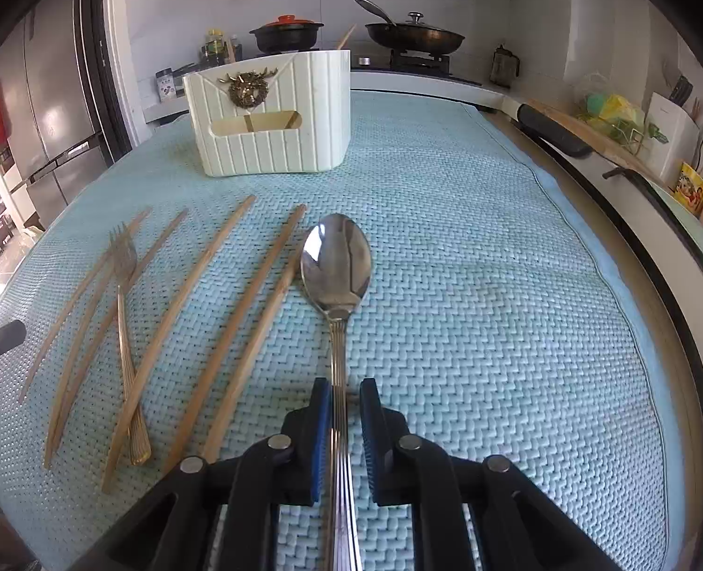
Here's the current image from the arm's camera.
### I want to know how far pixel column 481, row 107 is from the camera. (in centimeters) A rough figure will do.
Approximately 58 cm.

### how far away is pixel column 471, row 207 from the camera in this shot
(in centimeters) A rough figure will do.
Roughly 24 cm.

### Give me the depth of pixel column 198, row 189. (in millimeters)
266 mm from the camera.

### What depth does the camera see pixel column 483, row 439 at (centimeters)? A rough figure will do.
11 cm.

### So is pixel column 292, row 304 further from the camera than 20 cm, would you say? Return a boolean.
False

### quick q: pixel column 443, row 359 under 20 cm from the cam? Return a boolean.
True

